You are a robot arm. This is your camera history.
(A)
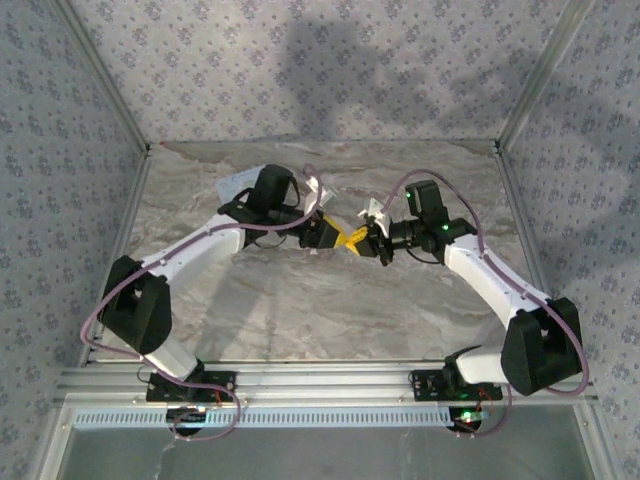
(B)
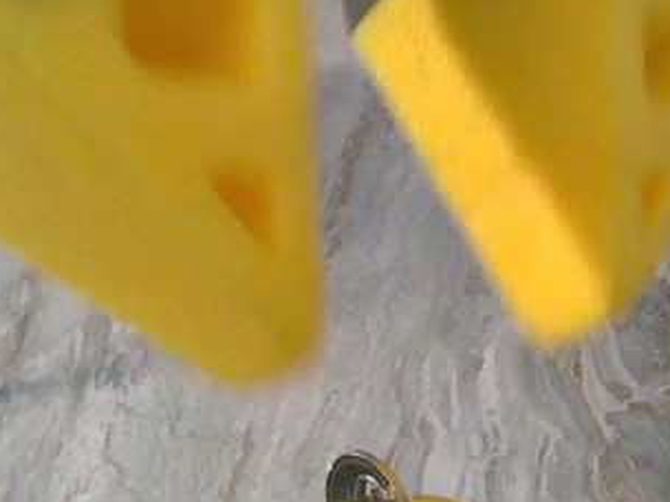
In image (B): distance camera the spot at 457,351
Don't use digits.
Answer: Thirty-four centimetres
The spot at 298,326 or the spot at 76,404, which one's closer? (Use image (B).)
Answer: The spot at 298,326
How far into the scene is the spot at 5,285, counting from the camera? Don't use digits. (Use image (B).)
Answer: Forty-two centimetres
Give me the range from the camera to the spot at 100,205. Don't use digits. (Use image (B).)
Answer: Seven centimetres
